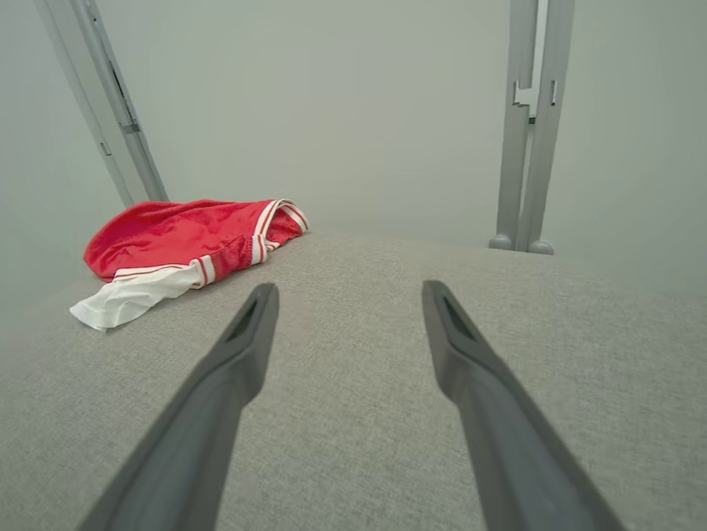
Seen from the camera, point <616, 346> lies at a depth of 0.256 metres.
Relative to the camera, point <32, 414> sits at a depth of 0.271 metres.
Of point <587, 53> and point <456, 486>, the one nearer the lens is point <456, 486>.
